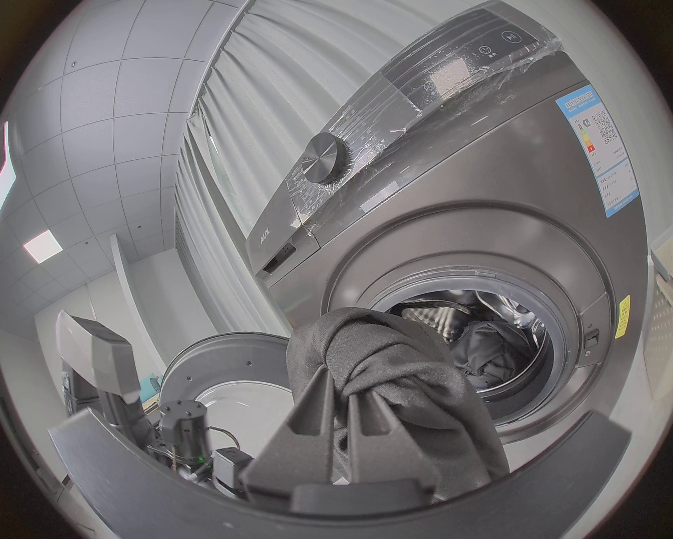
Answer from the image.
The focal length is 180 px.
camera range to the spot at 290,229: 26.6 cm
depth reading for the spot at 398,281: 21.9 cm
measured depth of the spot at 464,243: 15.9 cm
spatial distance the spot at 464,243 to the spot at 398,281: 8.9 cm
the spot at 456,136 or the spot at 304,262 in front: the spot at 456,136
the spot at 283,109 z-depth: 80.4 cm
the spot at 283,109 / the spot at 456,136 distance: 112.4 cm
